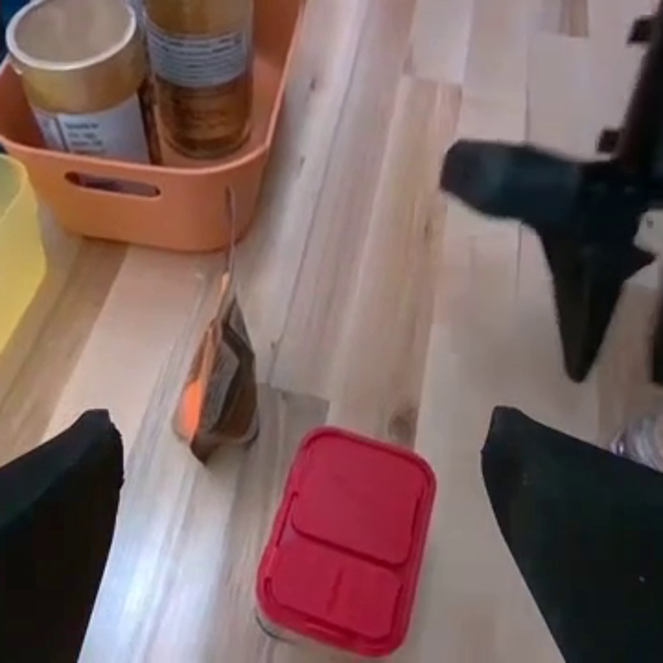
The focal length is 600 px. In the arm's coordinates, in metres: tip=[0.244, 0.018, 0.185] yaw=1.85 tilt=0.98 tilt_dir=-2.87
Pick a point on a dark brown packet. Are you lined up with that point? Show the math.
Dark brown packet: at (221, 383)
Going straight down, the gripper lands at: (276, 575)
Error right in the picture ≈ -0.019 m
Error up in the picture ≈ 0.082 m
Picture right, in the arm's axes = (cos(yaw), sin(yaw)) = (cos(1.85), sin(1.85)) = (-0.276, 0.961)
Picture up, in the arm's axes = (-sin(yaw), cos(yaw)) = (-0.961, -0.276)
Move = error right × picture right + error up × picture up = -0.019 × (-0.276, 0.961) + 0.082 × (-0.961, -0.276) = (-0.074, -0.041) m
Target = tip + move = (0.244, 0.018) + (-0.074, -0.041) = (0.170, -0.023) m
Distance to move = √((-0.074)² + (-0.041)²) = 0.085 m
Lined up (within 0.02 m)? 0.085 ≥ 0.02, so no
